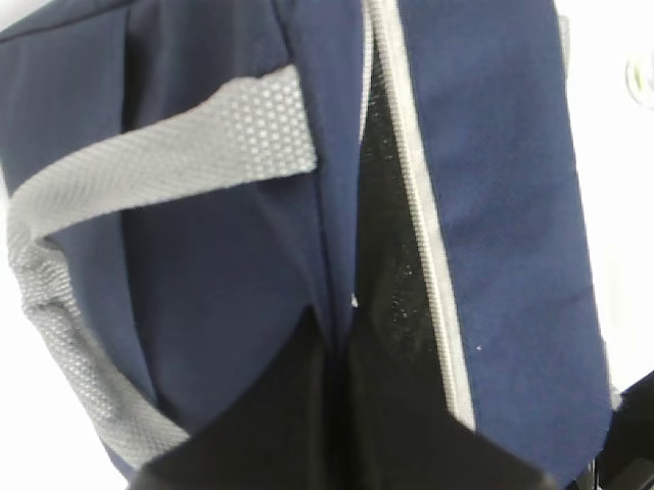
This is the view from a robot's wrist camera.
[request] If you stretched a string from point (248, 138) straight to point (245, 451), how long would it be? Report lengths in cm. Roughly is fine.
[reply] 6
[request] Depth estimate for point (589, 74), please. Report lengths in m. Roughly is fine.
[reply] 0.49
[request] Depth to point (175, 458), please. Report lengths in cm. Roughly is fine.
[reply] 6
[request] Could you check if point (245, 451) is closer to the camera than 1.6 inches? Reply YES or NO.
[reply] NO
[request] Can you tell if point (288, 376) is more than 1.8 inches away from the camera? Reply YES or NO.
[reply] YES
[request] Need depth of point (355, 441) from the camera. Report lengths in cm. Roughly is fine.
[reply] 8
